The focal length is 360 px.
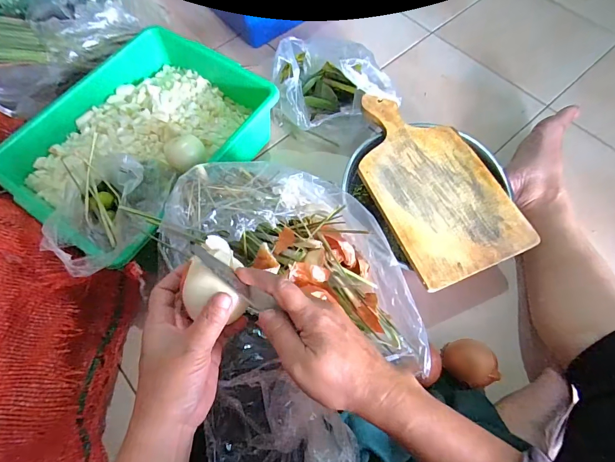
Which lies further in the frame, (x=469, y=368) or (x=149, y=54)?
(x=149, y=54)

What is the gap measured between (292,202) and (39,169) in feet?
1.533

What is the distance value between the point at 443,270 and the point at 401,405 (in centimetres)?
26.9

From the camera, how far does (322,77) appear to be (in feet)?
2.393

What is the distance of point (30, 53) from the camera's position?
64.5cm

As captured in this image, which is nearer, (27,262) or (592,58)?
(27,262)

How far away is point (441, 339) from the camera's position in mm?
529

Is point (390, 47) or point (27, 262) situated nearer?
point (27, 262)

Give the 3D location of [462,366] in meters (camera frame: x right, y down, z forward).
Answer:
(0.209, 0.182, 0.479)

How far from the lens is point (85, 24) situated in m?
0.669

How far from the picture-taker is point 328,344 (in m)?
0.265

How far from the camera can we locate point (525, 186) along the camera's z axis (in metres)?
0.566

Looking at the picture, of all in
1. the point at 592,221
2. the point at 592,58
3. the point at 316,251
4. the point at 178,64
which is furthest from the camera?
the point at 592,58

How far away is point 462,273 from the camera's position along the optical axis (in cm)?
48.0

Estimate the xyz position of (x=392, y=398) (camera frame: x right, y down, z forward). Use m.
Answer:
(0.061, 0.120, 0.256)

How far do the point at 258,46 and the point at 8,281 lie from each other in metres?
0.639

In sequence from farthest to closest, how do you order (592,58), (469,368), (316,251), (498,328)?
(592,58), (498,328), (469,368), (316,251)

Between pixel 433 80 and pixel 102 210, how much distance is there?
0.664m

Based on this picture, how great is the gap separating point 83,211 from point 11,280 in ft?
0.387

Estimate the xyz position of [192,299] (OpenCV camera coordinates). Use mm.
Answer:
(-96, 58, 299)

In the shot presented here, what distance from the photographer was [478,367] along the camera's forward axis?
0.466 m

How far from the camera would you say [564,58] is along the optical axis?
0.768m

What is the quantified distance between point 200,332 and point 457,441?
20.3 centimetres
